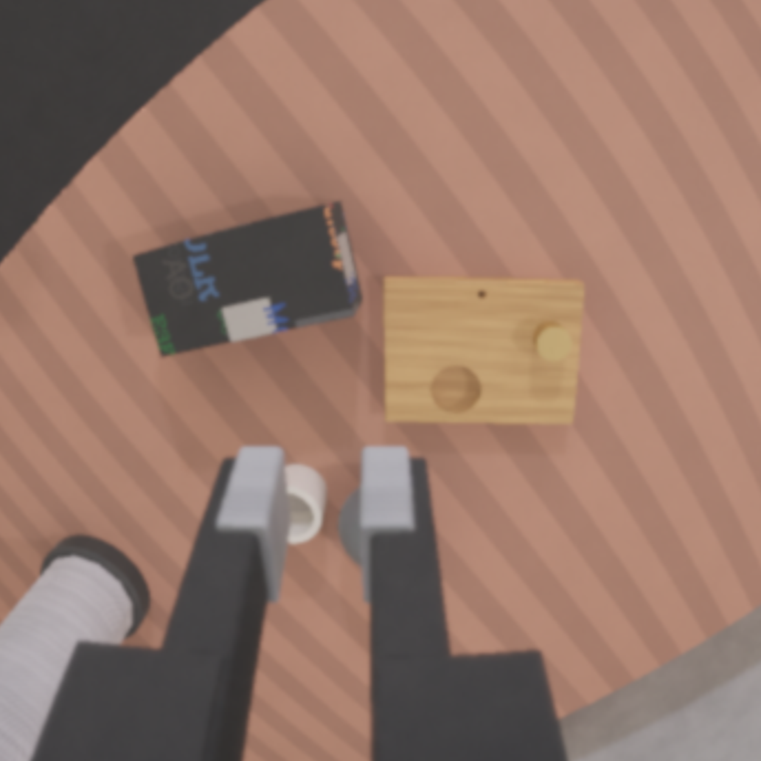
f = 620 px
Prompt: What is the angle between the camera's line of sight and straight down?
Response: 19 degrees

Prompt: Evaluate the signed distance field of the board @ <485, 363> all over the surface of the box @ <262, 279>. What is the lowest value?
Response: 0.012 m

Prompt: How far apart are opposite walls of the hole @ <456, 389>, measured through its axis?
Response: 0.028 m

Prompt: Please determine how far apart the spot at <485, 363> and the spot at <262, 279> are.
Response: 0.129 m

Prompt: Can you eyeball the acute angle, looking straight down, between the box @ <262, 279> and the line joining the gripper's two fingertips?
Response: 12 degrees

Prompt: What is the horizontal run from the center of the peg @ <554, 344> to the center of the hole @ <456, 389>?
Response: 0.060 m

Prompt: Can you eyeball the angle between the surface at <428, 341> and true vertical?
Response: 90 degrees

